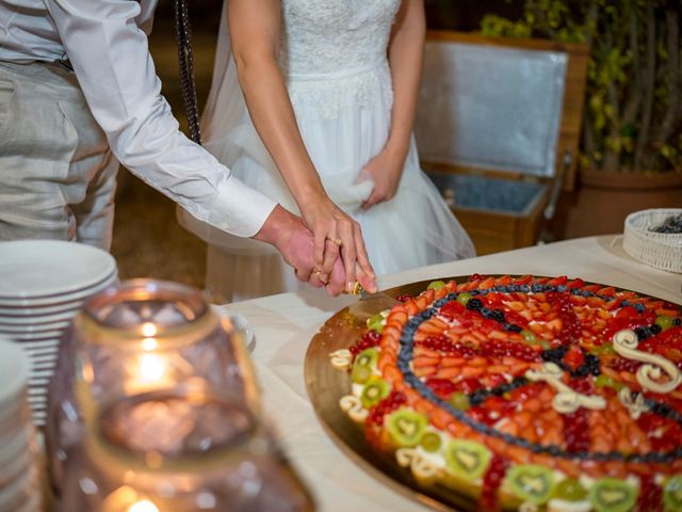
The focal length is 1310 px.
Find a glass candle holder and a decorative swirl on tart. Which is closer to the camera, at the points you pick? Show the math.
Glass candle holder: pixel (140, 356), depth ≈ 109.3 cm
Decorative swirl on tart: pixel (564, 390), depth ≈ 138.3 cm
Compare the depths: 109.3 < 138.3
Closer: glass candle holder
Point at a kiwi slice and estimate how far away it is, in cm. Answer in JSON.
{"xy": [468, 459], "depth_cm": 127.4}
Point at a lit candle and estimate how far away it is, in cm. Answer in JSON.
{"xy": [147, 372], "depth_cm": 109.9}
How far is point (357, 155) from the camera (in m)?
2.173
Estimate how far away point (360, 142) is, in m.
2.181
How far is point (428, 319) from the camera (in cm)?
157.9
